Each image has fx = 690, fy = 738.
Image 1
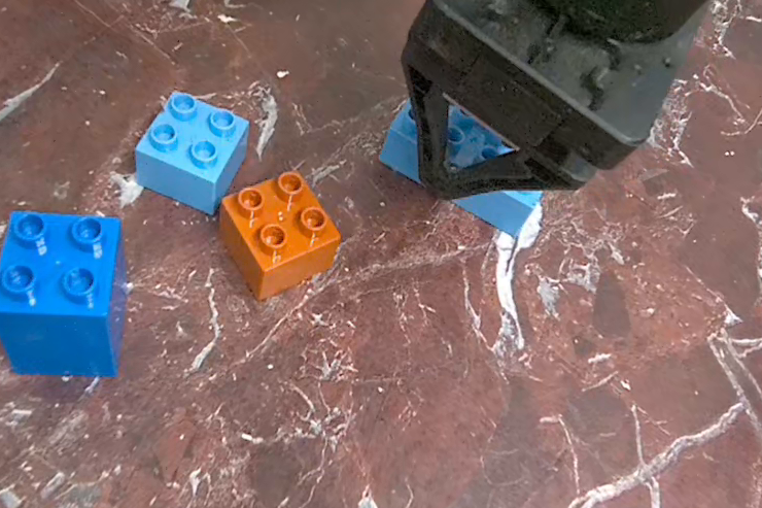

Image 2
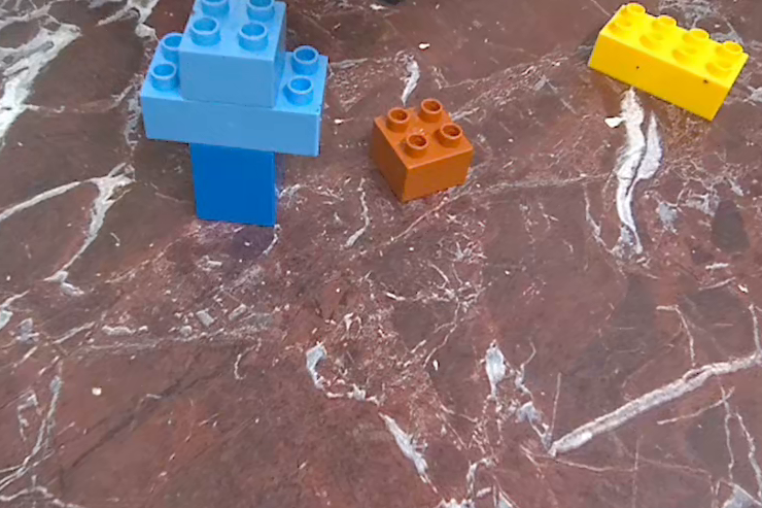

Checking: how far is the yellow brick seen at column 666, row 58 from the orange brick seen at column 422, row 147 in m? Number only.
0.143
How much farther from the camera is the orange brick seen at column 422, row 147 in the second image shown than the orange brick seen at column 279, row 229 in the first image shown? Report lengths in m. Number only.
0.044
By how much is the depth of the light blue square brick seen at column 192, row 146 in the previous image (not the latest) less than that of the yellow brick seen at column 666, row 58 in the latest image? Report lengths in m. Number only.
0.082
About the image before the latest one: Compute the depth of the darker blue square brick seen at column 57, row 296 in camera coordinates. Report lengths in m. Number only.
0.194
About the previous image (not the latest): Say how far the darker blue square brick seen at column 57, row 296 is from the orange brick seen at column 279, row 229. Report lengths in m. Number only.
0.077
